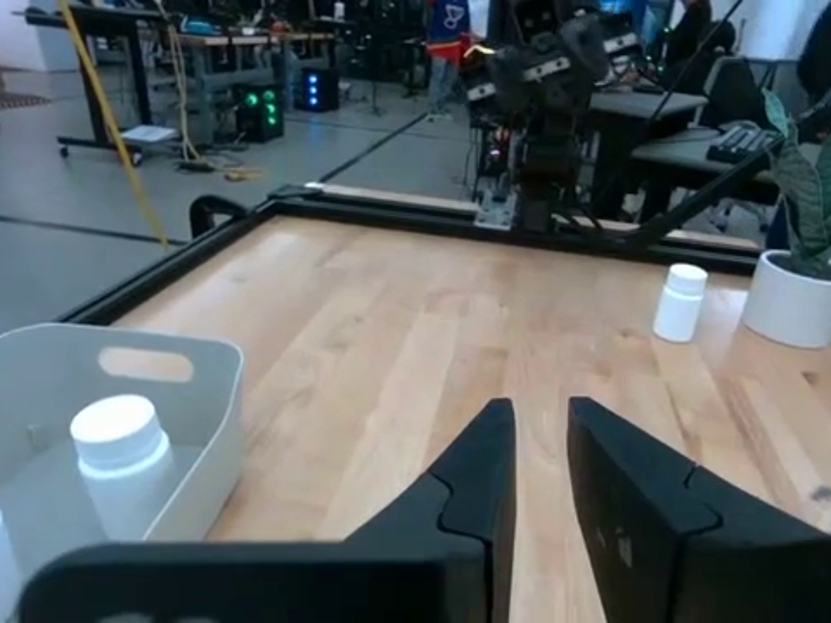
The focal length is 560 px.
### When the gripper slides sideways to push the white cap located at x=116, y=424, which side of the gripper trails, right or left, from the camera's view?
right

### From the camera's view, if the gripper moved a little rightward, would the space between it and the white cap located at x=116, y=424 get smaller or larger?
larger

